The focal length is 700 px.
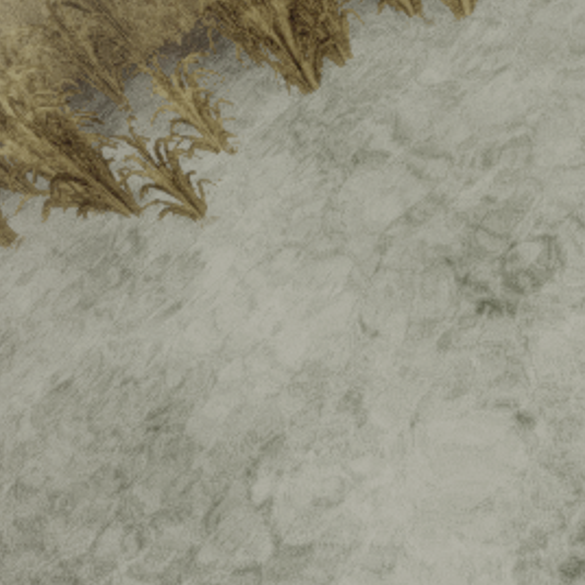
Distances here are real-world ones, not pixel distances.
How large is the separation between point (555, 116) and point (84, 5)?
521 cm

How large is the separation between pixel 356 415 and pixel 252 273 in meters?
1.52

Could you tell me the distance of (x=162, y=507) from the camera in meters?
4.96

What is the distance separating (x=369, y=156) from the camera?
5.70 metres

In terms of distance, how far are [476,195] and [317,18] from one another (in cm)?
215

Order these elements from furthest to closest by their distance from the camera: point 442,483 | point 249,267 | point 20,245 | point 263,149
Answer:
point 20,245 → point 263,149 → point 249,267 → point 442,483

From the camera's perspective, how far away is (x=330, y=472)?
4557mm

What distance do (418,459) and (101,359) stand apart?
274 centimetres

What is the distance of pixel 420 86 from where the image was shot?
5812 mm

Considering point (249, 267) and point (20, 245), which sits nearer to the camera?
point (249, 267)

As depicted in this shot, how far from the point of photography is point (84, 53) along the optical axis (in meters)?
6.98

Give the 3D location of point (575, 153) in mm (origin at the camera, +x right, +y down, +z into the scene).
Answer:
(2050, -996, 4826)

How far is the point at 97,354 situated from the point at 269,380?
163cm

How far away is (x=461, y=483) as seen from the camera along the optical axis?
418 cm

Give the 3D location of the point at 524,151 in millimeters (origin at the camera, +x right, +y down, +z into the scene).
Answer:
(1746, -1051, 5022)

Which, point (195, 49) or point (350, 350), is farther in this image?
point (195, 49)

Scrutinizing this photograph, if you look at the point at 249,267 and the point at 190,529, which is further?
the point at 249,267

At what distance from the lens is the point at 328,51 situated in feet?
19.8

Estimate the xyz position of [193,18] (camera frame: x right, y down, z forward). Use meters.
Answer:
(-1.19, -3.25, 7.91)

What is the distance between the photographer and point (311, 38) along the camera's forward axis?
5.71 meters

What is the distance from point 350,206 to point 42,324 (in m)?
2.89

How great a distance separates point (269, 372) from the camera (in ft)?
16.8

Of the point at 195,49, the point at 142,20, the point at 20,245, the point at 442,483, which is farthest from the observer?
the point at 142,20
